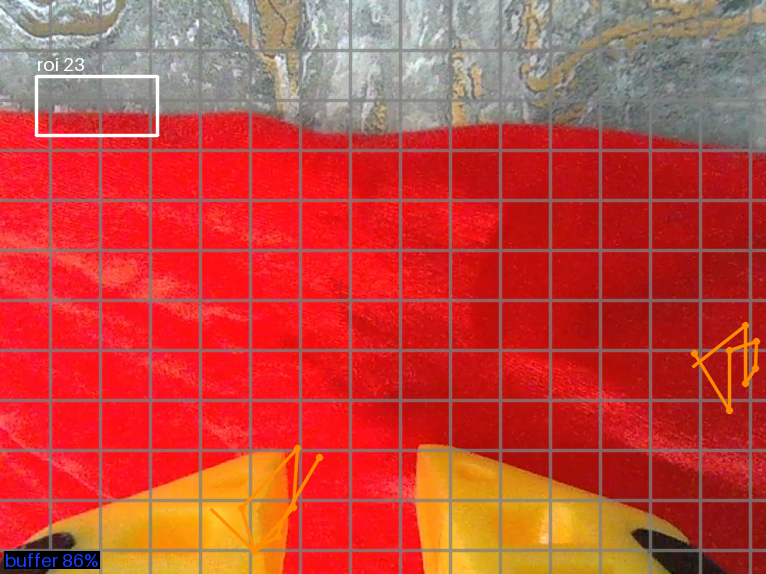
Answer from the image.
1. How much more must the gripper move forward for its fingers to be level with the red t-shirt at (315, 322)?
1.6 cm
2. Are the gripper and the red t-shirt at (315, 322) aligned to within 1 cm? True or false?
false
